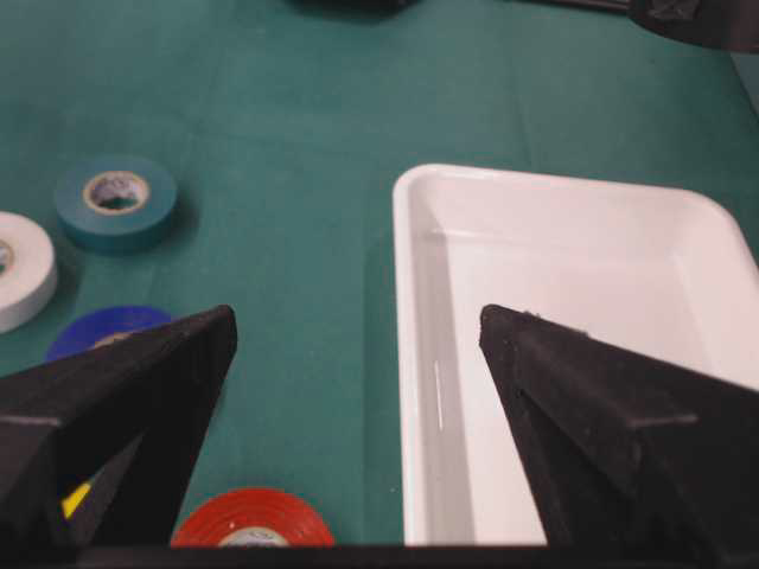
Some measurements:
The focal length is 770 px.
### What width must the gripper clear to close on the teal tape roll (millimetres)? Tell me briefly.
The real width of the teal tape roll is roughly 65 mm.

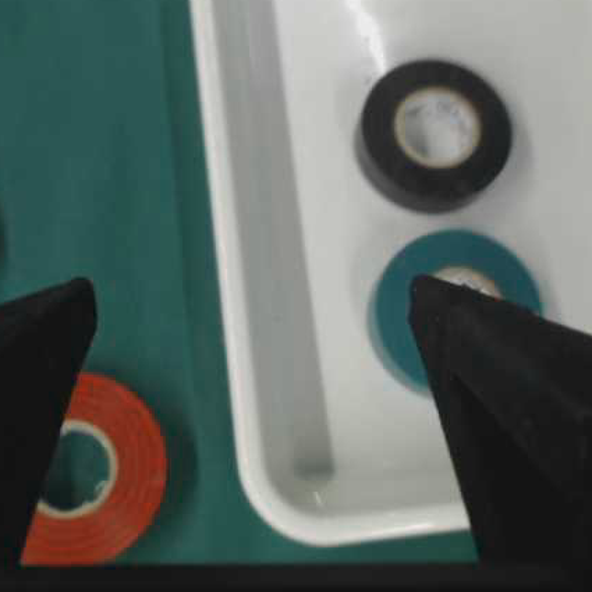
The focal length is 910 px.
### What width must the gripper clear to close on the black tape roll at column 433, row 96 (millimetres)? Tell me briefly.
The real width of the black tape roll at column 433, row 96 is roughly 65 mm.

